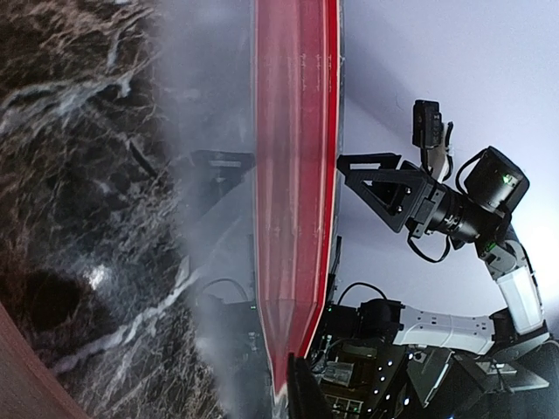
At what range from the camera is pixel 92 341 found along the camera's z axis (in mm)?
72

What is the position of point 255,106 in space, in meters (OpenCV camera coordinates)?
(-0.009, -0.057, 0.156)

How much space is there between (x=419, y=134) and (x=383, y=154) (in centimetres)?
5.6

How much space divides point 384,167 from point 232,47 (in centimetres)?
27.2

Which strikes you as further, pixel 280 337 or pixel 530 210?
pixel 530 210

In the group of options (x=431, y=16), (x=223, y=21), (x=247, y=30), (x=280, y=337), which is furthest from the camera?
(x=431, y=16)

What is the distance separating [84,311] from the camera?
0.227ft

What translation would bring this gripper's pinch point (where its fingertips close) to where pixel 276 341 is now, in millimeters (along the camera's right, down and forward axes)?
(2, 74, 181)

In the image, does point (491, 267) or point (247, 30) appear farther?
point (491, 267)

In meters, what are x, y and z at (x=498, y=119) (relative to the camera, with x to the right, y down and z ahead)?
(0.443, -0.178, 0.451)

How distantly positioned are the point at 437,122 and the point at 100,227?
33.0 cm

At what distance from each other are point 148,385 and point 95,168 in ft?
0.28

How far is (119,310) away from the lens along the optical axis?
83 millimetres

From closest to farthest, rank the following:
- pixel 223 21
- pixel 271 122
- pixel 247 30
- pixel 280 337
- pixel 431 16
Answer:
pixel 223 21
pixel 247 30
pixel 271 122
pixel 280 337
pixel 431 16

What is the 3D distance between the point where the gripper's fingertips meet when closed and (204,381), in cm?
7.5

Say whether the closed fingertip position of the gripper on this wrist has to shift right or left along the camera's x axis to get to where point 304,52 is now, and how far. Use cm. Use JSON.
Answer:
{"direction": "right", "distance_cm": 2.6}

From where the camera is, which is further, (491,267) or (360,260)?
(360,260)

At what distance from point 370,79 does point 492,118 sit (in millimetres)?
257

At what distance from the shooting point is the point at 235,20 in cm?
11.9

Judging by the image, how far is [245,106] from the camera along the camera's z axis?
14.6 cm

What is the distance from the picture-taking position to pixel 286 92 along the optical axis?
0.20 m

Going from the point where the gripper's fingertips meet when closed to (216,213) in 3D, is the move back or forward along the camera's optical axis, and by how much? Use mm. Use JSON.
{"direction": "forward", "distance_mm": 43}

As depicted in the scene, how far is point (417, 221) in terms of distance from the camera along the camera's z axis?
0.958ft

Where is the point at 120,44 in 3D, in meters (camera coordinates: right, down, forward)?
(-0.042, -0.046, 0.067)

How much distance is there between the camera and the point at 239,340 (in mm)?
183

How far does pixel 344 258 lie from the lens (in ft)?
2.35

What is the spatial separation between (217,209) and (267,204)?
6.4 centimetres
